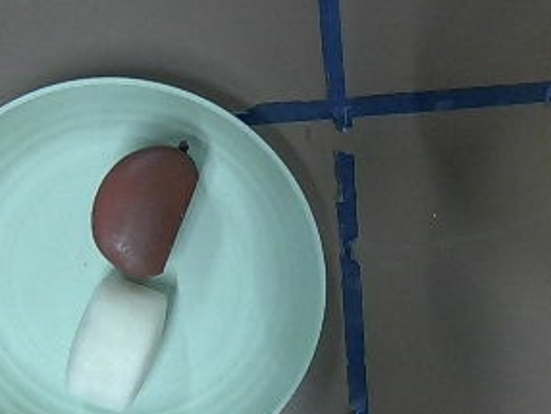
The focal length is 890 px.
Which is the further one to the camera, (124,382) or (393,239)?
(393,239)

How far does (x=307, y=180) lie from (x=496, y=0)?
127 mm

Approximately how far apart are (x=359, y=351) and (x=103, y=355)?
0.435 ft

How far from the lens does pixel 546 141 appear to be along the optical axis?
454 millimetres

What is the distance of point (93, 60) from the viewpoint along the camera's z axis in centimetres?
44.1

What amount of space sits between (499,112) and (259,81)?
12.2 centimetres

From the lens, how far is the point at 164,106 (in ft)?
1.41

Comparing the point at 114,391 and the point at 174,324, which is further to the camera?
the point at 174,324

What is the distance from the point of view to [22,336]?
449mm

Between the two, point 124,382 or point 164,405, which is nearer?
point 124,382

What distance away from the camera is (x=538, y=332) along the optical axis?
1.529 ft

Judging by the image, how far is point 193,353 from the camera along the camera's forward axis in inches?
17.96

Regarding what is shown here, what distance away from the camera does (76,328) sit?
45.1cm

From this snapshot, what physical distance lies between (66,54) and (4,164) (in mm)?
61

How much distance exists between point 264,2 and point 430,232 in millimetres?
141

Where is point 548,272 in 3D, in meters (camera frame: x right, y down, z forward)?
(0.142, 0.034, 0.462)

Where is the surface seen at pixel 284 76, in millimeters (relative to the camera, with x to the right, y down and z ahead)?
(4, -64, 445)

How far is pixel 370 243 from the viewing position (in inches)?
18.00

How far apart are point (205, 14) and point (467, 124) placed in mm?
140

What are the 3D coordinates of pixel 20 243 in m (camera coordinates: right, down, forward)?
(-0.126, 0.018, 0.444)

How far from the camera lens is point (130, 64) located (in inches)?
17.40
